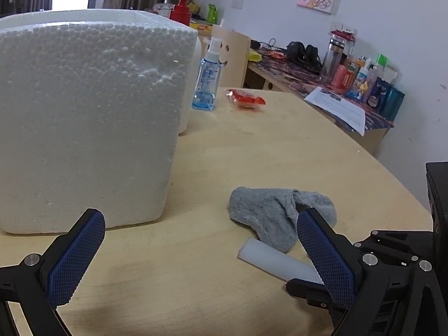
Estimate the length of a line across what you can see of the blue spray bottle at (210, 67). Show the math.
Real size ≈ 12.8 cm
Opposite edges: (202, 110), (217, 38)
Size in pixels = sqrt((217 - 202)^2 + (110 - 38)^2) = 74 px
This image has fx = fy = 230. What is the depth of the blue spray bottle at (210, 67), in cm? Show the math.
Depth = focal length * real size / size in pixels = 230 * 12.8 / 74 = 39.8 cm
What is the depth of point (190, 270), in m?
0.167
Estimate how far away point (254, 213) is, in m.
0.206
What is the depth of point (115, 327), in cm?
11.3
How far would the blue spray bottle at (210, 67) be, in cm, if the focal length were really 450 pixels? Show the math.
Depth = focal length * real size / size in pixels = 450 * 12.8 / 74 = 77.8 cm
